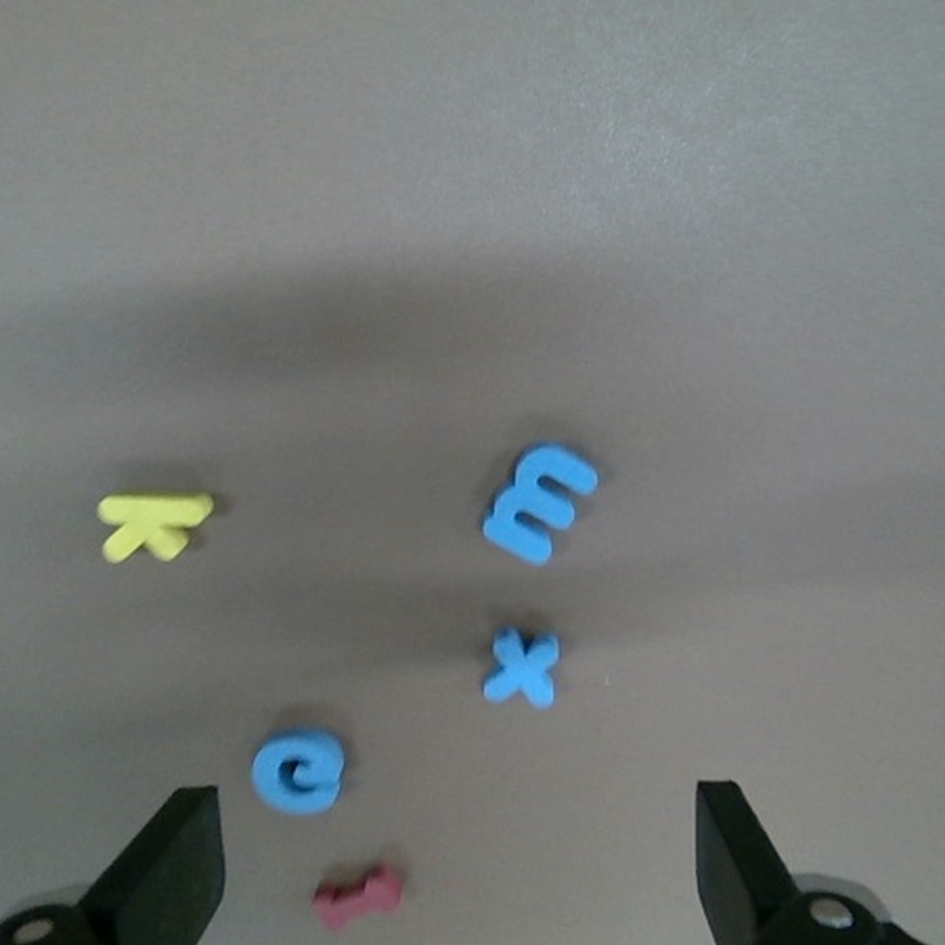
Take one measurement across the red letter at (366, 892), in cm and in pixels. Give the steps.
Actual size: about 3.6 cm
Edge pixels: (314, 912), (401, 880)
Size in pixels = sqrt((401 - 314)^2 + (912 - 880)^2) = 93 px
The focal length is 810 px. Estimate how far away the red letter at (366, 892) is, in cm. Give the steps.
Depth = focal length * actual size / size in pixels = 810 * 3.6 / 93 = 31.4 cm
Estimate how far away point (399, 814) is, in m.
0.304
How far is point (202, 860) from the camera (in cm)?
14.2
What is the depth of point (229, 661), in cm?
28.3
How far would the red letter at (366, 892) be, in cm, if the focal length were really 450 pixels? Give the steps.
Depth = focal length * actual size / size in pixels = 450 * 3.6 / 93 = 17.4 cm
